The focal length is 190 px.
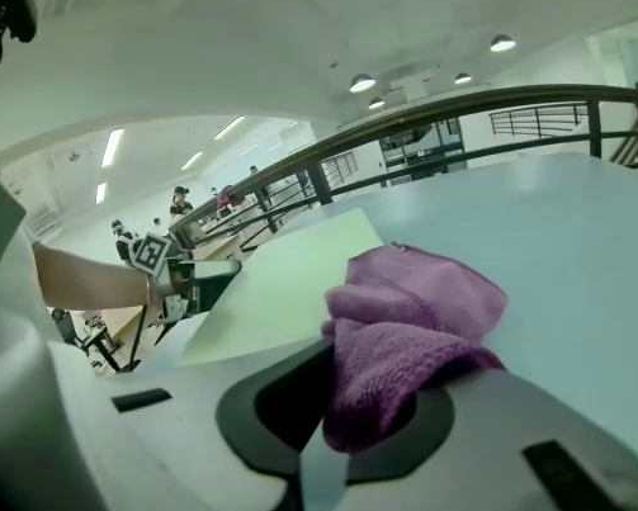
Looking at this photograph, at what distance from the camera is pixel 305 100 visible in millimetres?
3603

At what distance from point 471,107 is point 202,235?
213.6 centimetres

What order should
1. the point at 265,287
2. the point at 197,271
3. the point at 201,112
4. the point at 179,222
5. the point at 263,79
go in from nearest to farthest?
the point at 265,287 < the point at 197,271 < the point at 179,222 < the point at 201,112 < the point at 263,79

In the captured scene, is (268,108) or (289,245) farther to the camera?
(268,108)

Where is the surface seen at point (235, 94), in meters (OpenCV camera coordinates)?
(-1.291, -2.316, 2.160)

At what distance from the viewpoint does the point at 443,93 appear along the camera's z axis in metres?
3.917

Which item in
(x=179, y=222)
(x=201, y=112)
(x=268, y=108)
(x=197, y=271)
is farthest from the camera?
(x=268, y=108)

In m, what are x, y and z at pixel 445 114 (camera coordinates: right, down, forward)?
(0.475, -0.534, 0.520)

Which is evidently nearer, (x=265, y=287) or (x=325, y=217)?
(x=265, y=287)

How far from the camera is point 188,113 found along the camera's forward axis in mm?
1724

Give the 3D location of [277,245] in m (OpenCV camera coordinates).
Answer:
(-0.083, -0.020, 0.376)

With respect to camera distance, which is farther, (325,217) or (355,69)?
(355,69)

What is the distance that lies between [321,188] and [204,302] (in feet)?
2.384

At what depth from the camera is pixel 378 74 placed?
3612mm

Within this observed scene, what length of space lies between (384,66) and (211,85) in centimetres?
431.3

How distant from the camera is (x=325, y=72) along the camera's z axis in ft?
10.487

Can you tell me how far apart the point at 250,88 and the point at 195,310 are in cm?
347.8

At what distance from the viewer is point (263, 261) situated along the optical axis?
33.2 cm

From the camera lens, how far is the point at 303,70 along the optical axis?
2.943 m

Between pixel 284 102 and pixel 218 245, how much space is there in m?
3.626

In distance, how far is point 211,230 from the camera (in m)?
1.959

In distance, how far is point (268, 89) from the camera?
2.609m

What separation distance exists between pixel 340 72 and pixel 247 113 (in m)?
2.671
